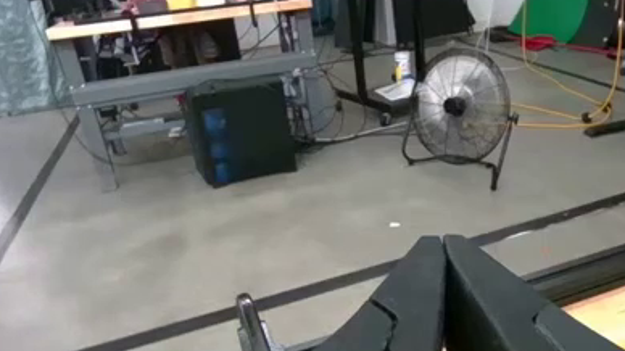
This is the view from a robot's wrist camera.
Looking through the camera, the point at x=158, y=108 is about 326.1 cm away.
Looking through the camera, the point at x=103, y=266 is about 213.5 cm away.
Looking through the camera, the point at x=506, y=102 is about 210.7 cm away.
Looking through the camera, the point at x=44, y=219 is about 260.3 cm away.
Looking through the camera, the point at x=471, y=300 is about 7.5 cm away.
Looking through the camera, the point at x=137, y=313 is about 182.4 cm away.
